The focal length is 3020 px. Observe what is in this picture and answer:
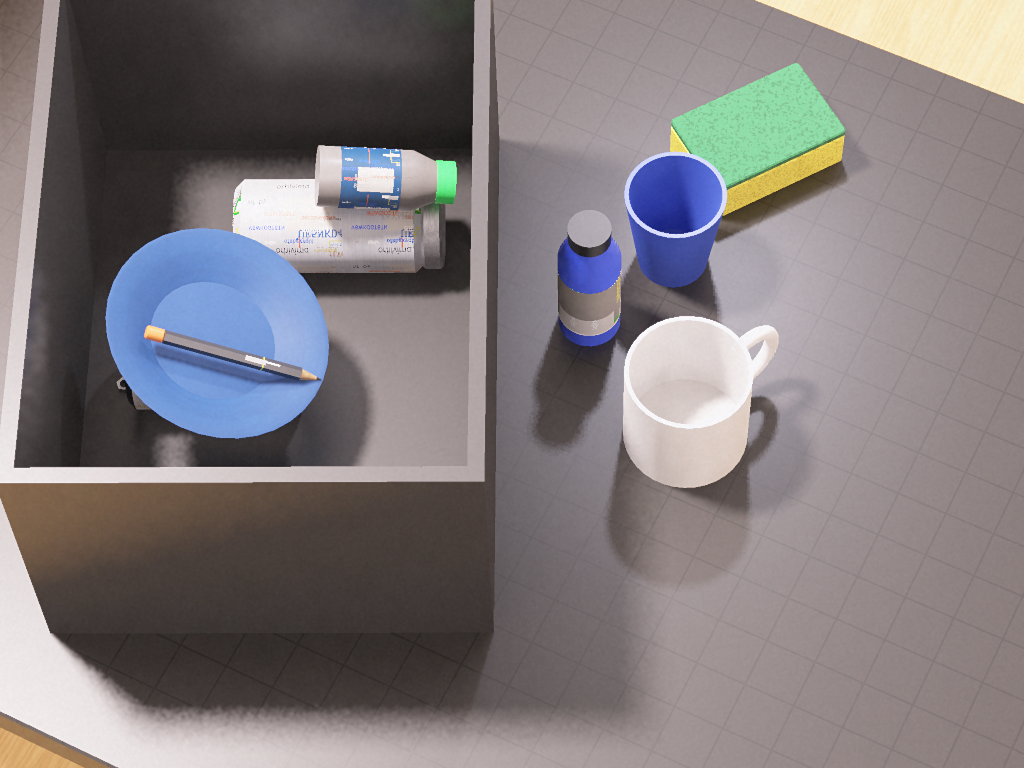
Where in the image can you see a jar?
[337,230]

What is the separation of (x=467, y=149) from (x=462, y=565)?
40.1 cm

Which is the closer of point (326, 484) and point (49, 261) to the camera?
point (326, 484)

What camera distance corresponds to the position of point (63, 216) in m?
2.04

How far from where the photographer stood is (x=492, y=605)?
200.3 centimetres

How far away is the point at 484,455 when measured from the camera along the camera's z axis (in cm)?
185.3

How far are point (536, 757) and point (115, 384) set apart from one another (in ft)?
1.34

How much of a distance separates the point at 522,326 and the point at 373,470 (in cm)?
33.0

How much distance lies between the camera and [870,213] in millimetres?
2193

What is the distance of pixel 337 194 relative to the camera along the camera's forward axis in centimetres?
208.3

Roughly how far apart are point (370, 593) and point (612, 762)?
7.64 inches

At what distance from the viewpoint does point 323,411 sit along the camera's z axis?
2.12 meters

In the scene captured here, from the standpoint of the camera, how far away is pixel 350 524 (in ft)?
6.22

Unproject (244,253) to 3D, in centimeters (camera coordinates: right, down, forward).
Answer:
(-18.3, -9.0, 207.3)

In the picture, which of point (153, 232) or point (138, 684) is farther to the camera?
point (153, 232)

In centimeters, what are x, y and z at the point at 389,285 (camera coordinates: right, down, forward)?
(-8.8, -7.1, 216.8)

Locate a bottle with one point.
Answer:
[381, 179]

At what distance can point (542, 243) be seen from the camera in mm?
2186

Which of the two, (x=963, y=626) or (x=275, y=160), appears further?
(x=275, y=160)
